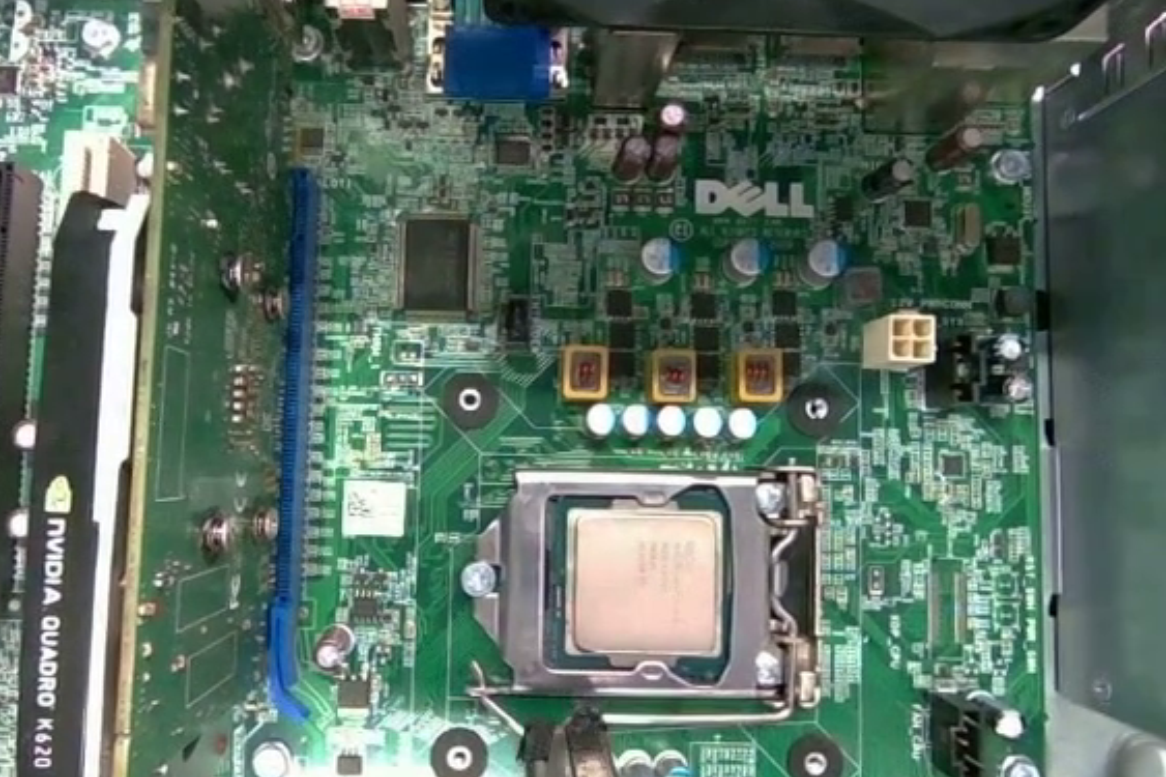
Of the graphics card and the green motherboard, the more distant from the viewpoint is the green motherboard.
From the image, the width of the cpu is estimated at 3.1 cm.
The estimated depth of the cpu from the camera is 17.0 cm.
